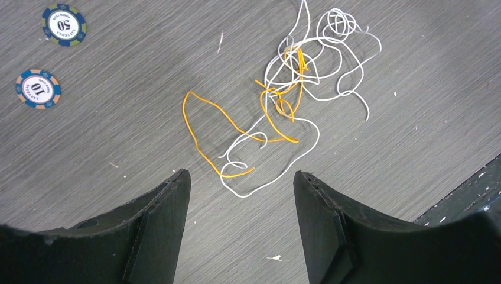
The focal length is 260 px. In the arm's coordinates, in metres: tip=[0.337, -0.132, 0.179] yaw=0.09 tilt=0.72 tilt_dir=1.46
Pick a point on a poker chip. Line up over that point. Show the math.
Poker chip: at (63, 21)
Where the gripper would land: (223, 135)
Gap right in the image ≈ -0.161 m
Gap up in the image ≈ 0.122 m
Image right, in the arm's axes = (cos(yaw), sin(yaw)) = (cos(0.09), sin(0.09)) = (0.996, 0.090)
Image up, in the arm's axes = (-sin(yaw), cos(yaw)) = (-0.090, 0.996)
Move = gap right · image right + gap up · image up = -0.161 · (0.996, 0.090) + 0.122 · (-0.090, 0.996) = (-0.171, 0.107) m
Target = tip + move = (0.337, -0.132) + (-0.171, 0.107) = (0.166, -0.025) m
Length of the move = √((-0.171)² + 0.107²) = 0.202 m
Lined up before the move (within 0.02 m)? 0.202 ≥ 0.02, so no
